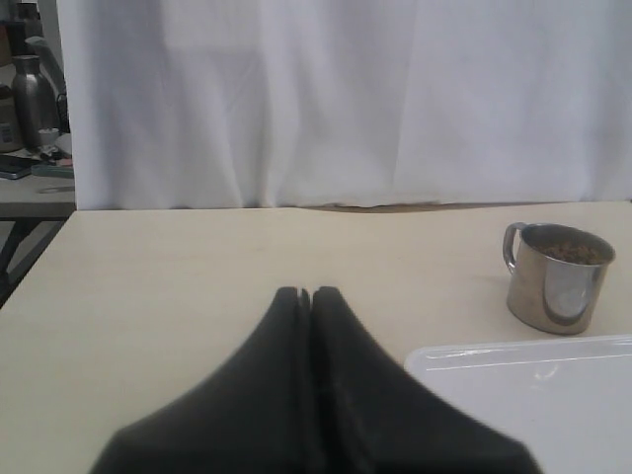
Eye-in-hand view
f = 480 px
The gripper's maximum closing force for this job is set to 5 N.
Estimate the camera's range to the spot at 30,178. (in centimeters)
85.0 centimeters
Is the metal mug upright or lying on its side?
The metal mug is upright.
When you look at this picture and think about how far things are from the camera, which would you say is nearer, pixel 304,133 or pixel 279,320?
Pixel 279,320
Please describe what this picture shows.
A dark gripper extends over a light wooden tabletop that holds a metal mug and a white object with a rounded corner, with a pale curtain behind it.
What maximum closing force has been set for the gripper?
The maximum closing force is set to 5 N.
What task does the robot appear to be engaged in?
Possibly handling a metal mug
